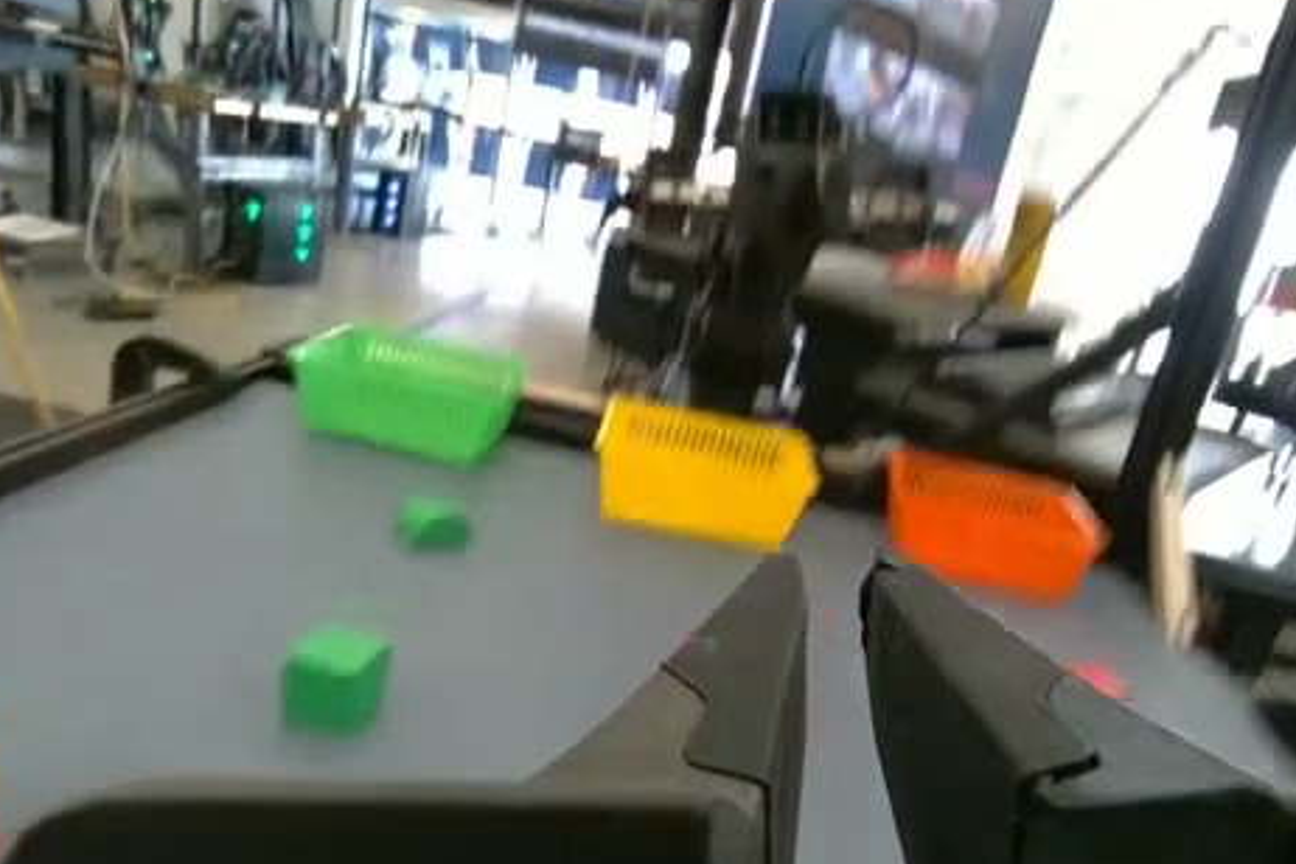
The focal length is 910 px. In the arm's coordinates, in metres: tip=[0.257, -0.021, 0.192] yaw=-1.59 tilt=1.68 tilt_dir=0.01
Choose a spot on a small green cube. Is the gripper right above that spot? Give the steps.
Small green cube: at (332, 680)
Going straight down, the gripper lands: below the image
Gap right in the image ≈ -0.138 m
Gap up in the image ≈ 0.219 m
Image right, in the arm's axes = (cos(yaw), sin(yaw)) = (cos(-1.59), sin(-1.59)) = (-0.019, -1.000)
Image up, in the arm's axes = (-sin(yaw), cos(yaw)) = (1.000, -0.019)
Move = gap right × image right + gap up × image up = -0.138 × (-0.019, -1.000) + 0.219 × (1.000, -0.019) = (0.222, 0.134) m
Target = tip + move = (0.257, -0.021) + (0.222, 0.134) = (0.479, 0.113) m
Length of the move = √(0.222² + 0.134²) = 0.259 m
Lined up (within 0.02 m)? 0.259 ≥ 0.02, so no
